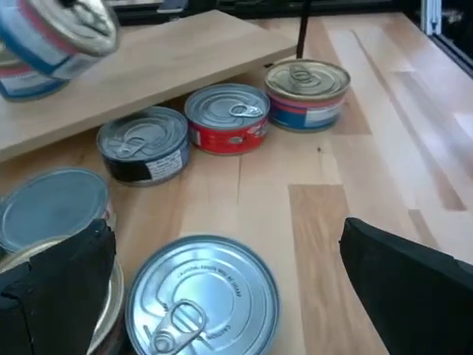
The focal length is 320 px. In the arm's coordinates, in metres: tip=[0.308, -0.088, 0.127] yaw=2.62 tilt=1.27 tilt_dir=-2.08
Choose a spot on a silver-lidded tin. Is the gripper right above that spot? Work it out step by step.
Silver-lidded tin: pixel (200, 296)
Where the gripper would land: (224, 348)
Gap right in the image ≈ -0.012 m
Gap up in the image ≈ 0.029 m
Image right, in the arm's axes = (cos(yaw), sin(yaw)) = (cos(2.62), sin(2.62)) = (-0.867, 0.498)
Image up, in the arm's axes = (-sin(yaw), cos(yaw)) = (-0.498, -0.867)
Move = gap right * image right + gap up * image up = -0.012 * (-0.867, 0.498) + 0.029 * (-0.498, -0.867) = (-0.004, -0.031) m
Target = tip + move = (0.308, -0.088) + (-0.004, -0.031) = (0.304, -0.119) m
Length of the move = sqrt((-0.004)^2 + (-0.031)^2) = 0.031 m
Lined up (within 0.02 m)? 0.031 >= 0.02, so no
